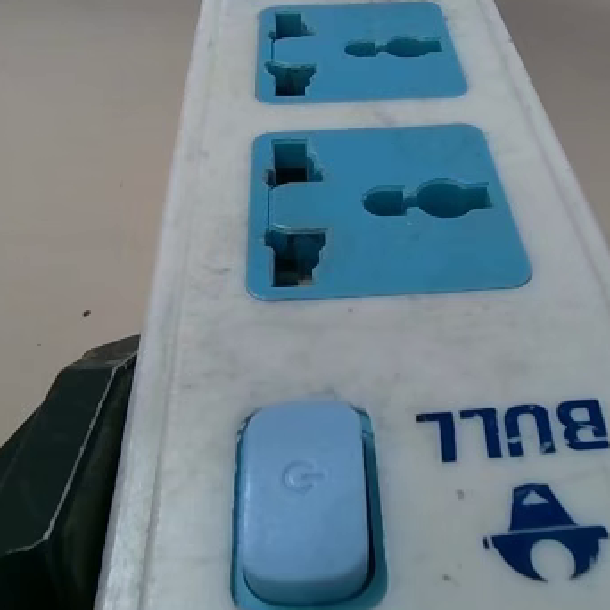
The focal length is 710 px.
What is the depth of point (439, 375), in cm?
7.0
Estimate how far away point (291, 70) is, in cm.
10.9
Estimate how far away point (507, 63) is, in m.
0.108
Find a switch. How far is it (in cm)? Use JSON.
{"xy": [304, 496], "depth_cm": 6.1}
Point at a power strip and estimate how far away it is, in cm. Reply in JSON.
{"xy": [411, 439], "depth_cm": 6.6}
